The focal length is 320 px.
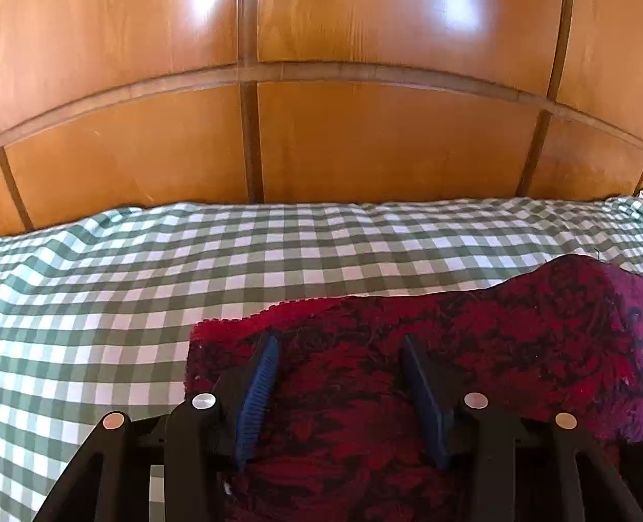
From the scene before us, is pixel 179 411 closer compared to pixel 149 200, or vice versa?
pixel 179 411

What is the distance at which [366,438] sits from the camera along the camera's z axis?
0.09 meters

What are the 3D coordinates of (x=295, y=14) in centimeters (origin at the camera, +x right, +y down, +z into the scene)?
(-3.2, -26.4, 26.2)

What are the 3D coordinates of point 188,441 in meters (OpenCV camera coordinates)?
(-0.031, 0.041, 0.060)

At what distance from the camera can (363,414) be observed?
0.09 meters

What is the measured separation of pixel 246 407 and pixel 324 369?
42 mm

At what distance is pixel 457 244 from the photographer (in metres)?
0.29

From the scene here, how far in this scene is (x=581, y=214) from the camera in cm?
35.7

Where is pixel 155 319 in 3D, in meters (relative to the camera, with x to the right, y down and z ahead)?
(-0.127, 0.044, 0.216)

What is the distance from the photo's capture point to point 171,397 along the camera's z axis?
0.17 m

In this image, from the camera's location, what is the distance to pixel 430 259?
27.1 cm

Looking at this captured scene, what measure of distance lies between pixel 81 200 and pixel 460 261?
0.50 metres

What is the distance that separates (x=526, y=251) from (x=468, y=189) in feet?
0.58

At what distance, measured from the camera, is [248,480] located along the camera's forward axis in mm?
77

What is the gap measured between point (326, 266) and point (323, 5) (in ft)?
0.91

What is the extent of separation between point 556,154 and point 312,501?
0.55 m

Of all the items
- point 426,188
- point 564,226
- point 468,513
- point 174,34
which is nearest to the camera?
point 468,513

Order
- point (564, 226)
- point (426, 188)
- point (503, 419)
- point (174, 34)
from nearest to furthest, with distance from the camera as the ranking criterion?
point (503, 419) → point (174, 34) → point (564, 226) → point (426, 188)

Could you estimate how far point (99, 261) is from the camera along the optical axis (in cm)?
26.6

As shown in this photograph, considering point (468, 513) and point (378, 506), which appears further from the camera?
point (378, 506)

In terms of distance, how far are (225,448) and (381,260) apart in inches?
8.91

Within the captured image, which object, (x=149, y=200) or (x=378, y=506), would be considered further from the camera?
(x=149, y=200)

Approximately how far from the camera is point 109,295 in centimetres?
23.1
